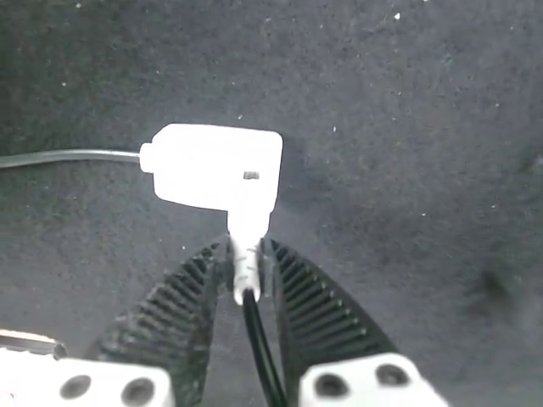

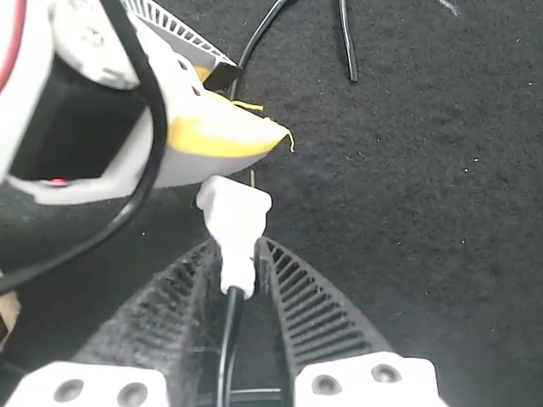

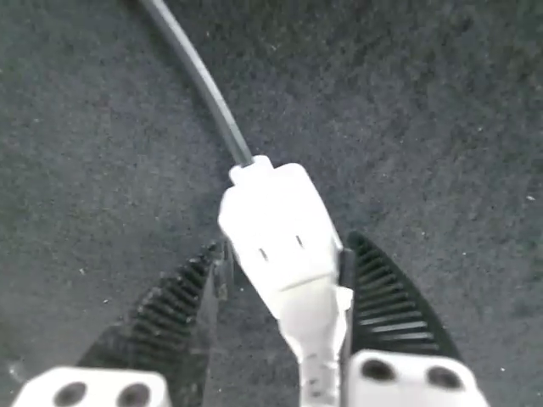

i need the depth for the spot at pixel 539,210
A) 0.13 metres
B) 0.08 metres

A) 0.13 metres

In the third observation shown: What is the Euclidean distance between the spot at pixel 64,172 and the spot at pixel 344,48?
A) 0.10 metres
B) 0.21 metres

A) 0.10 metres

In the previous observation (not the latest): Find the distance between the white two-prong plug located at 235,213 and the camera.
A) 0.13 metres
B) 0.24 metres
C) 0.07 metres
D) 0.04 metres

A) 0.13 metres

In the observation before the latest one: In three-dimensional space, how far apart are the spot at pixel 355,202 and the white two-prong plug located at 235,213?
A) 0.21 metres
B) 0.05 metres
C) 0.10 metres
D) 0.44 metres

C) 0.10 metres

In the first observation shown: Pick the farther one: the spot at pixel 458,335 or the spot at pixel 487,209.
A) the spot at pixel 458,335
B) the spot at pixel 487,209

A) the spot at pixel 458,335

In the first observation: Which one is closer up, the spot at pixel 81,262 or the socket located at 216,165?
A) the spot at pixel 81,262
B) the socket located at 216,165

B) the socket located at 216,165

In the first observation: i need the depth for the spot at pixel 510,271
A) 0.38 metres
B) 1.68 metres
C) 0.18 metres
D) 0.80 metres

C) 0.18 metres

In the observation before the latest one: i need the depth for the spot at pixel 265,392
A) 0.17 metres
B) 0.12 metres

A) 0.17 metres

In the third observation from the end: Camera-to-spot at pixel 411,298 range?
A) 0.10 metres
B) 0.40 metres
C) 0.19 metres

C) 0.19 metres

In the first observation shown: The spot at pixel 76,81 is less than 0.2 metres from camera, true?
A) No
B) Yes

B) Yes

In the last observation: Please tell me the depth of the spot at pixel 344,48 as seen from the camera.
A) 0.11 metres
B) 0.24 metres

A) 0.11 metres

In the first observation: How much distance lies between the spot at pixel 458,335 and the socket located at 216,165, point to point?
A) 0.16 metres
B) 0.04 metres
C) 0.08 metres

A) 0.16 metres

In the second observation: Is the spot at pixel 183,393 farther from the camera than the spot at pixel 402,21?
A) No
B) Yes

A) No

